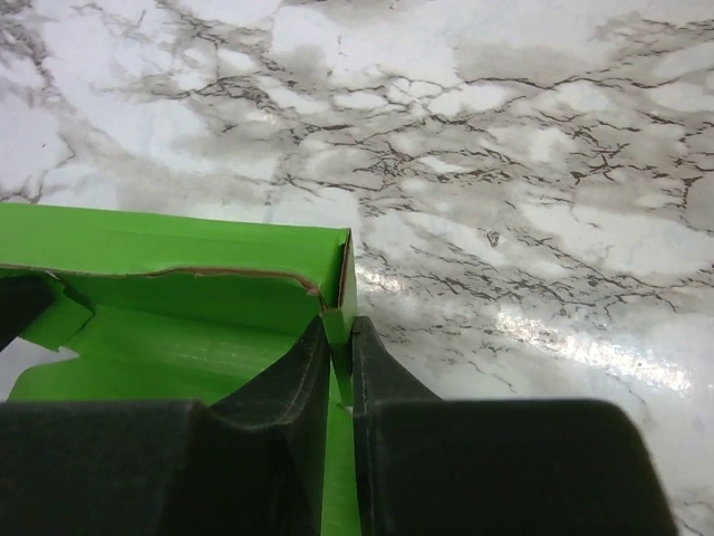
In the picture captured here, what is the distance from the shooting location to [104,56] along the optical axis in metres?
0.226

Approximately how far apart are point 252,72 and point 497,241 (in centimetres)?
14.0

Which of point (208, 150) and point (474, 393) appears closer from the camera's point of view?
point (474, 393)

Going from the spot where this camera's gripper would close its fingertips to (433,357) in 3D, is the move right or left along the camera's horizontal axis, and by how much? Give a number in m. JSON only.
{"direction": "right", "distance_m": 0.035}

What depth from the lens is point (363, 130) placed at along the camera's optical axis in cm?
19.6

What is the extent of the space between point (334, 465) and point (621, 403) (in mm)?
111

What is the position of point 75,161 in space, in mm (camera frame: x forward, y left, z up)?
(218, 143, 55)

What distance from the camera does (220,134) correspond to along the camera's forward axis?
208 millimetres

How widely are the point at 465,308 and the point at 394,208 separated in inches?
2.04

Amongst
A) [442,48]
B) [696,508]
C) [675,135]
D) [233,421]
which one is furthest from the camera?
[442,48]

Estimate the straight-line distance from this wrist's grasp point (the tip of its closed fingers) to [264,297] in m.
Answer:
0.032

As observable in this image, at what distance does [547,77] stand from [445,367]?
0.430ft

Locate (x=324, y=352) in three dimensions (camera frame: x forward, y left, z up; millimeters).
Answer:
(128, 10, -24)

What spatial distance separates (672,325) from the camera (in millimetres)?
164

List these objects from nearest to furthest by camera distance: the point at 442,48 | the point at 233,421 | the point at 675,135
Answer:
1. the point at 233,421
2. the point at 675,135
3. the point at 442,48

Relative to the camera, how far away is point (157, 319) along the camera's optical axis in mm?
189

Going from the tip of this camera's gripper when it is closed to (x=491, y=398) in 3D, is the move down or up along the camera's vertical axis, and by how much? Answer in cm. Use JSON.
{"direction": "down", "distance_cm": 3.2}

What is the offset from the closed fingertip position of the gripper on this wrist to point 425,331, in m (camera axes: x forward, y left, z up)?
(0.028, -0.033, -0.005)

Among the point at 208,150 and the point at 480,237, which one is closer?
the point at 480,237

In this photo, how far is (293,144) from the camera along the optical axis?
201mm

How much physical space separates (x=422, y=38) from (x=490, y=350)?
0.142 metres

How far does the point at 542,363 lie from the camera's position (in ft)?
0.553

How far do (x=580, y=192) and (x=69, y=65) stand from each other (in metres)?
0.260

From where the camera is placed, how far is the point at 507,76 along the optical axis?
0.624 ft

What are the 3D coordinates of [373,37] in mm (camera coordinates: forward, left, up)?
(204, -6, 109)

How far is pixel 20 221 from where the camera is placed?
0.131 m

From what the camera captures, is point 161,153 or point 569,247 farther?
point 161,153
